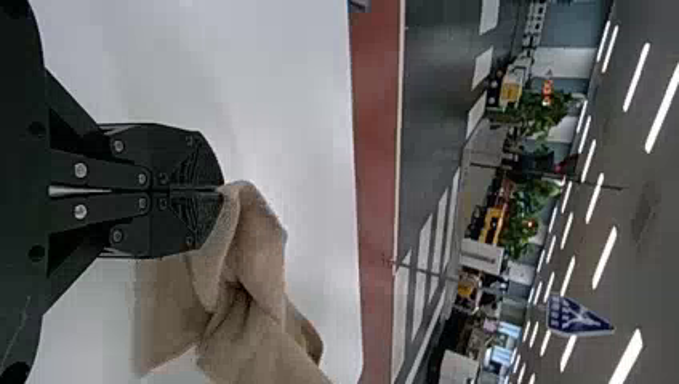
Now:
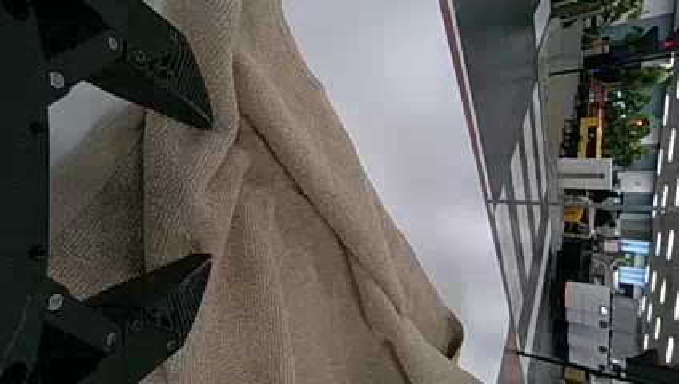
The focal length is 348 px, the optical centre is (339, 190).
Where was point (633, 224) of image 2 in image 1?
[511, 310]
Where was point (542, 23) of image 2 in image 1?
[474, 120]
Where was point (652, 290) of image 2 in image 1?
[514, 371]
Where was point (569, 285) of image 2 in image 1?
[447, 354]
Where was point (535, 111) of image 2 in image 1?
[453, 191]
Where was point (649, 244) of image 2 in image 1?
[520, 329]
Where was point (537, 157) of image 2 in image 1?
[445, 232]
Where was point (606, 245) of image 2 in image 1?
[485, 323]
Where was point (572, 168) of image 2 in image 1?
[472, 249]
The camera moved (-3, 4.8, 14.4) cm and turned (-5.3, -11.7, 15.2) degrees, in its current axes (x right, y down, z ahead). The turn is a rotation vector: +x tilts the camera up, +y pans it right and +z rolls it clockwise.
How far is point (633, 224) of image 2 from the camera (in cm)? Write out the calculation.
In image 1: (511, 310)
Lens distortion: small
Corrected for the turn = (511, 310) rotated by (5.3, 11.7, -15.2) degrees = (631, 225)
Parallax in x = 631 - 633 = -2 px, too small to triangulate
Estimated depth: about 843.0 cm
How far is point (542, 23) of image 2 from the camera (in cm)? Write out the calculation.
In image 1: (474, 120)
Lens distortion: small
Corrected for the turn = (474, 120) rotated by (5.3, 11.7, -15.2) degrees = (537, 29)
Parallax in y = 29 - 23 = 6 px, too small to triangulate
Estimated depth: about 582.3 cm
